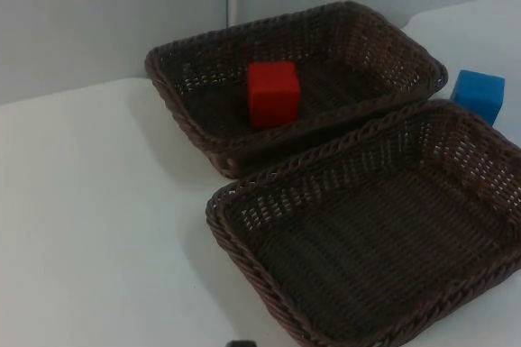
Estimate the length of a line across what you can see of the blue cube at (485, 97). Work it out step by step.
Real span: about 5.1 cm
Edges: (455, 87), (502, 104)
Span in pixels = sqrt((502 - 455)^2 + (104 - 87)^2) = 50 px
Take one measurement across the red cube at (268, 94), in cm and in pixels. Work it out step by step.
Real span: about 5.4 cm
Edges: (248, 96), (300, 93)
Span in pixels = sqrt((300 - 248)^2 + (96 - 93)^2) = 52 px
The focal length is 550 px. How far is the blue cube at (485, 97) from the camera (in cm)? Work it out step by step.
Distance = focal length * real span / span in pixels = 550 * 5.1 / 50 = 56.1 cm
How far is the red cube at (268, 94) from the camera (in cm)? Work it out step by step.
Distance = focal length * real span / span in pixels = 550 * 5.4 / 52 = 57.1 cm
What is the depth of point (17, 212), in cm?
54.8
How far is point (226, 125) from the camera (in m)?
0.61
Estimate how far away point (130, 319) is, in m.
0.47
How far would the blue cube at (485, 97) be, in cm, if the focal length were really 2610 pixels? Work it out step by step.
Distance = focal length * real span / span in pixels = 2610 * 5.1 / 50 = 266.2 cm
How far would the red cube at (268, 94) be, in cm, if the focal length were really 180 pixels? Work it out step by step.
Distance = focal length * real span / span in pixels = 180 * 5.4 / 52 = 18.7 cm
